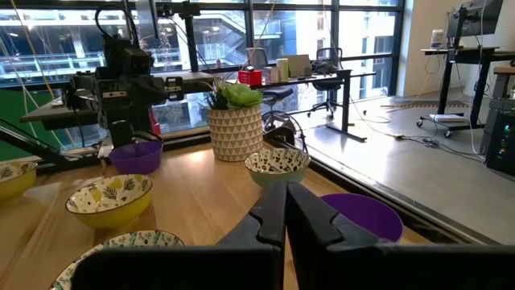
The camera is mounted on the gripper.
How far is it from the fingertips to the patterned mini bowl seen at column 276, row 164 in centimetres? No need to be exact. About 43 cm
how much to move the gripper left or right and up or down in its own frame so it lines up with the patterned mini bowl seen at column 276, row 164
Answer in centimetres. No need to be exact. 2 cm to the right and 17 cm down
